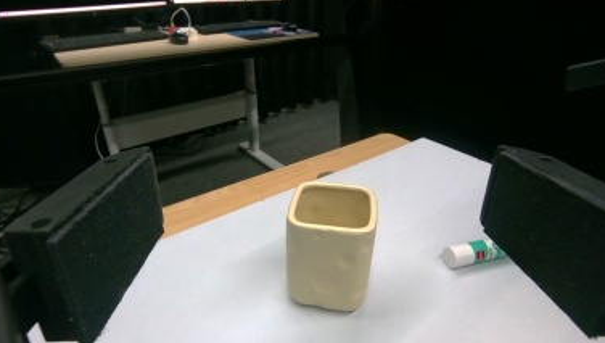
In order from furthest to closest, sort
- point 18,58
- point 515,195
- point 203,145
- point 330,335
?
point 203,145 → point 18,58 → point 330,335 → point 515,195

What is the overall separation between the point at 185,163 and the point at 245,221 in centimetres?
168.0

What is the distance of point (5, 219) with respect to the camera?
160.0cm

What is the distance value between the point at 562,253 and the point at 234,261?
1.264 ft

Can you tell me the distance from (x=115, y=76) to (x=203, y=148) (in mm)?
1223

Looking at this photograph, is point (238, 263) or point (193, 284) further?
point (238, 263)

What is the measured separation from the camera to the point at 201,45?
127.2cm

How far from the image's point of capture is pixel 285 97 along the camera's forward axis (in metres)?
2.714

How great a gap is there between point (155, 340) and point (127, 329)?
0.034 m

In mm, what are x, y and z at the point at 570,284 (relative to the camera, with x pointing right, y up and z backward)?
(58, -24, -75)

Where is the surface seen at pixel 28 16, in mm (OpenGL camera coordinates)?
(-1000, 563, -1259)

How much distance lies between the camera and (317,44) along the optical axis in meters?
1.432

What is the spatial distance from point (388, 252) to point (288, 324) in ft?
0.533

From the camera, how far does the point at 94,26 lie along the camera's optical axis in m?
1.675

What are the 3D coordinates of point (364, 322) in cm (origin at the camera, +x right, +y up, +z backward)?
(6.2, -15.2, -34.8)

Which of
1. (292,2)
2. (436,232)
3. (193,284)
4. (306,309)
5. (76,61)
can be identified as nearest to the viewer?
(306,309)

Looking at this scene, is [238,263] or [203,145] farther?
[203,145]

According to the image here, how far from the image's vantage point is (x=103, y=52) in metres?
1.180

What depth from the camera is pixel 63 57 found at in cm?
112.2

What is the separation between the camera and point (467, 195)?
0.552 m

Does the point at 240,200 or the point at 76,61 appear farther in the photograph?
the point at 76,61

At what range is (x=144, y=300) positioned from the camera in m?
0.371

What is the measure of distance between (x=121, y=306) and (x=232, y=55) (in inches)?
40.86
